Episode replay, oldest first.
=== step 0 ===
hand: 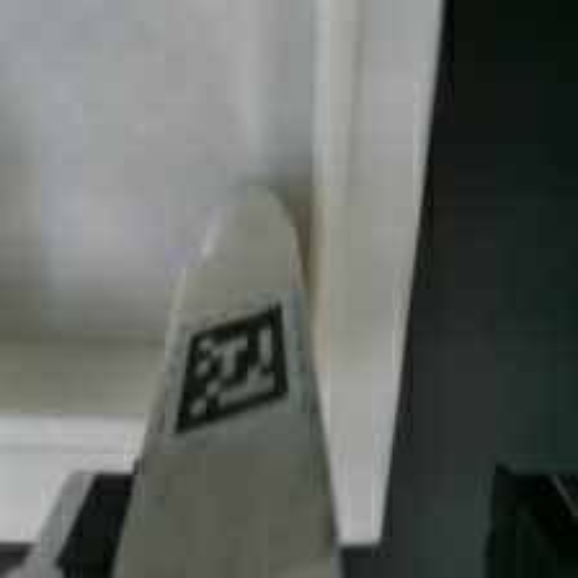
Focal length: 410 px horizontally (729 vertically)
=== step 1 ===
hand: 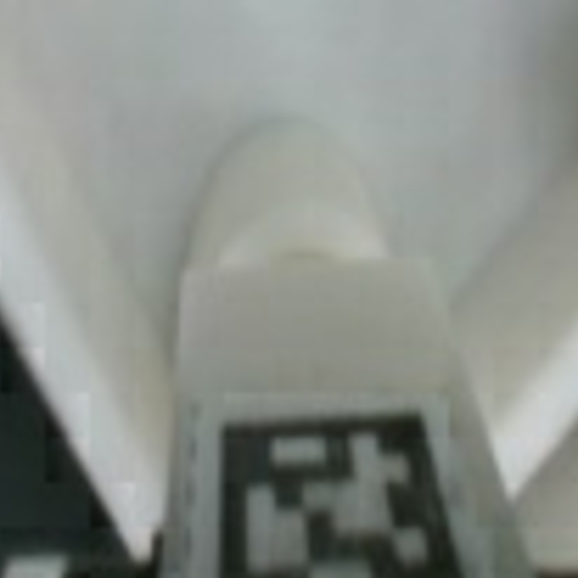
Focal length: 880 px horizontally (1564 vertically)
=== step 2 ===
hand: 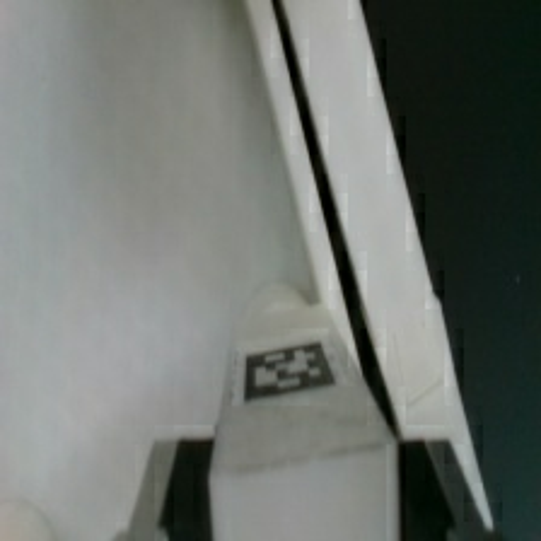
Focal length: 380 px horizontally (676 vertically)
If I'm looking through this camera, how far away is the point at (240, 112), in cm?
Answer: It's 14.3 centimetres away.
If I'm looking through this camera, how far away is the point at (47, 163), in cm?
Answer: Close to 14.9 centimetres.
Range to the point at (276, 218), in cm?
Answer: Close to 14.6 centimetres.
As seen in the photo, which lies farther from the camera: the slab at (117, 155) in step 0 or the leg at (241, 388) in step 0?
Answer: It would be the slab.
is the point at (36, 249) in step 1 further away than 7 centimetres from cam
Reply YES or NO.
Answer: YES.
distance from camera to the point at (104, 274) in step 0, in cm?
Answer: Close to 13.8 centimetres.
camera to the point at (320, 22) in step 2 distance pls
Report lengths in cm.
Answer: It's about 11.5 centimetres away.
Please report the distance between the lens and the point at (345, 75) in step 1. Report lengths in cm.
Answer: It's roughly 14.2 centimetres from the lens.
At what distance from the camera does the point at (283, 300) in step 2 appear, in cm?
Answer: It's about 14.6 centimetres away.
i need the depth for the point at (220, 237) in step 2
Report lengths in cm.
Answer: It's about 14.9 centimetres away.
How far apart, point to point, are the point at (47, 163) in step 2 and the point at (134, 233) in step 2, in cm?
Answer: Roughly 3.7 centimetres in a straight line.
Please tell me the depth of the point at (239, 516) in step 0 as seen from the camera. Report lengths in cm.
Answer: Approximately 6.2 centimetres.
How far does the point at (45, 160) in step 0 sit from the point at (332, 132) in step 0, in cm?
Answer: My estimate is 9.0 centimetres.
